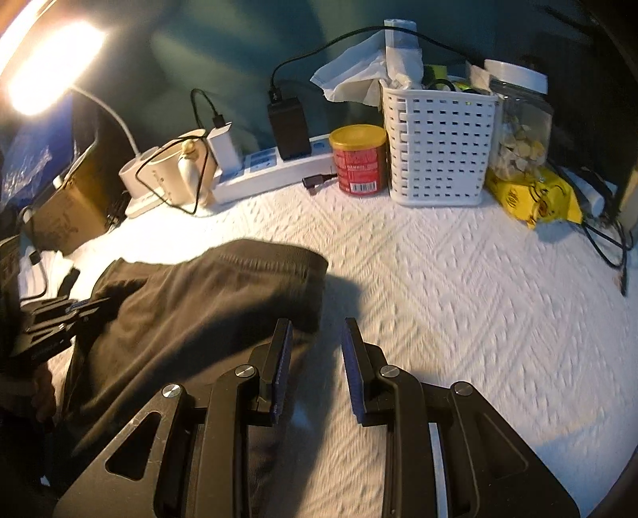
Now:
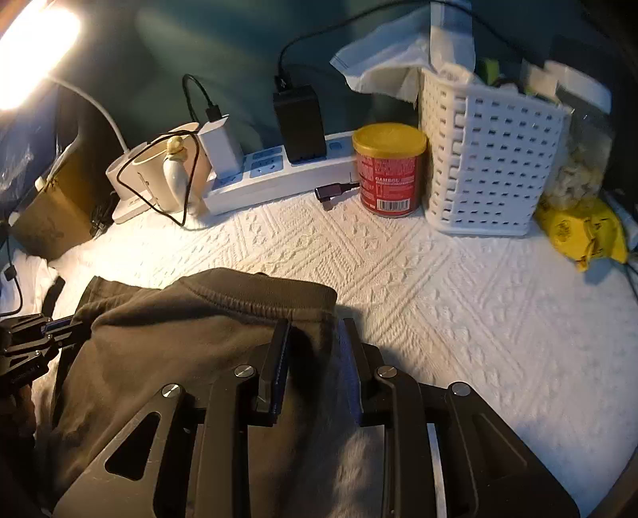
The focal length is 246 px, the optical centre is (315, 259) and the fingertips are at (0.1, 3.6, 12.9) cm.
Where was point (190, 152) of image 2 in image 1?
[200, 152]
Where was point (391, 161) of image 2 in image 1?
[357, 152]
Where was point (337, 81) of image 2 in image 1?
[319, 93]
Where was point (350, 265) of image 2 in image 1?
[329, 231]
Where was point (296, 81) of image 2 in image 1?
[285, 95]
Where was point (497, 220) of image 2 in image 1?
[449, 193]
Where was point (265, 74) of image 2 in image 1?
[260, 89]
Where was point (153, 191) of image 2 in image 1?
[167, 186]
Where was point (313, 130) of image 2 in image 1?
[300, 133]
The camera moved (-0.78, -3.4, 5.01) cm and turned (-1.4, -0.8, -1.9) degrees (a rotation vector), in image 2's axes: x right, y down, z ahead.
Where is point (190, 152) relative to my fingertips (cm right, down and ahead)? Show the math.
In image 1: (200, 152)
Lens distortion: significant, but it mostly cancels in the depth
With the camera's turn undone = (200, 152) rotated by (1.4, 0.8, 1.9) degrees = (207, 142)
Parallax in x = 207 - 190 = 17 px
Pixels from centre = 207 - 315 = -108 px
Depth = (focal length · move right - pixels from centre · move ahead) / parallax = (246 · (-0.78) - (-108) · 5.01) / 17 = (-191.88 - (-541.08)) / 17 = 349.2 / 17 = 20.5 cm
Right of the camera ≈ -12.5 cm
Down from the camera ≈ -10.7 cm
Offset = (right, down, depth) - fingertips = (-12.5, -10.7, 20.5) - (0.1, 3.6, 12.9) = (-12.6, -14.3, 7.6) cm
Would closing now pinch that exact spot? no
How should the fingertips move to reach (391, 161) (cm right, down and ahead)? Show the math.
In image 1: (357, 152)
Lens distortion: too large to triangulate
Depth by eye ≈ 15.5 cm
Right of the camera ≈ 5.2 cm
Down from the camera ≈ -6.8 cm
Offset = (right, down, depth) - fingertips = (5.2, -6.8, 15.5) - (0.1, 3.6, 12.9) = (5.1, -10.4, 2.6) cm
Would closing now pinch that exact spot? no
